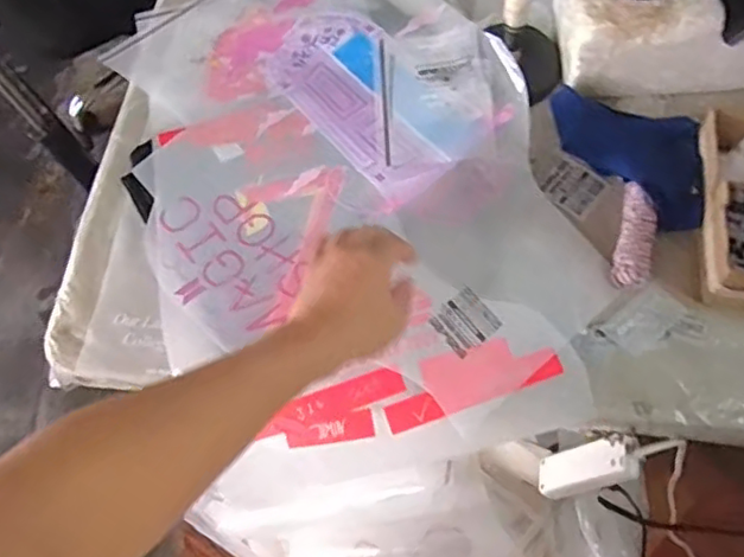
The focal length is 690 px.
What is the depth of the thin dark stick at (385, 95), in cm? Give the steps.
Edges: (382, 38), (388, 166)
Real size: about 13.9 cm
Apparent size = sqrt((388 - 382)^2 + (166 - 38)^2) = 128 px
Distance from the camera = focal length * real size / apparent size = 690 * 13.9 / 128 = 74.9 cm
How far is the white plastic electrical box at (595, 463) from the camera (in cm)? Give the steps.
Edges: (538, 485), (639, 459)
Real size: about 10.5 cm
Apparent size = sqrt((639 - 538)^2 + (485 - 459)^2) = 104 px
Distance from the camera = focal length * real size / apparent size = 690 * 10.5 / 104 = 69.7 cm
